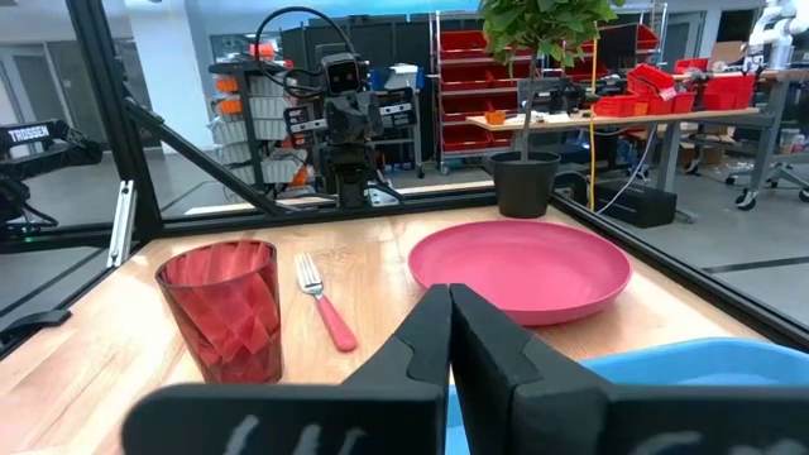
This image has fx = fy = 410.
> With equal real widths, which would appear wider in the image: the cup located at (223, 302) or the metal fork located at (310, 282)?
The cup
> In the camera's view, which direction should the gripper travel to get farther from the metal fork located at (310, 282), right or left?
Right
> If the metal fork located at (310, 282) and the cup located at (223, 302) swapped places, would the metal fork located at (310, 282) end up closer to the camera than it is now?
Yes
